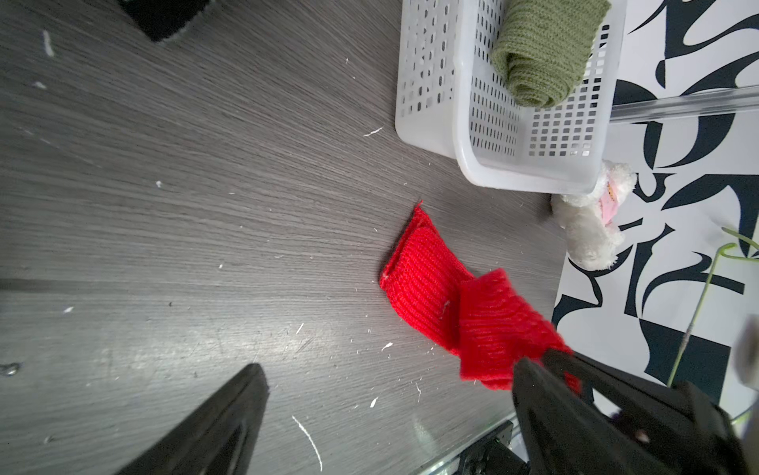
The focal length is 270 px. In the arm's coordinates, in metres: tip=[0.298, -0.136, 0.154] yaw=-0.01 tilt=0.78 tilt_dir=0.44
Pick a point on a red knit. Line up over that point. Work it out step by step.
Red knit: pixel (470, 314)
Where the gripper would land: (260, 279)
Offset right in the image ≈ 0.173 m
Offset up in the image ≈ -0.054 m
Image right, in the arm's axes = (cos(yaw), sin(yaw)) = (cos(-0.01), sin(-0.01)) = (1.000, -0.010)
Image up, in the arm's axes = (-sin(yaw), cos(yaw)) = (0.010, 1.000)
Move = offset right × image right + offset up × image up = 0.173 × (1.000, -0.010) + (-0.054) × (0.010, 1.000) = (0.172, -0.056) m
Goal = tip + move = (0.298, -0.136) + (0.172, -0.056) = (0.470, -0.192) m
Length of the move = √(0.172² + (-0.056)²) = 0.181 m
Lined up before the move (within 0.02 m)? 0.181 ≥ 0.02, so no
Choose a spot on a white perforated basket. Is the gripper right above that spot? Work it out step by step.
White perforated basket: pixel (515, 147)
Where the gripper would land: (260, 279)
Offset right in the image ≈ 0.371 m
Offset up in the image ≈ 0.117 m
Image right, in the arm's axes = (cos(yaw), sin(yaw)) = (cos(-0.01), sin(-0.01)) = (1.000, -0.010)
Image up, in the arm's axes = (-sin(yaw), cos(yaw)) = (0.010, 1.000)
Move = offset right × image right + offset up × image up = 0.371 × (1.000, -0.010) + 0.117 × (0.010, 1.000) = (0.372, 0.113) m
Goal = tip + move = (0.298, -0.136) + (0.372, 0.113) = (0.670, -0.023) m
Length of the move = √(0.372² + 0.113²) = 0.389 m
Lined up (within 0.02 m)? 0.389 ≥ 0.02, so no
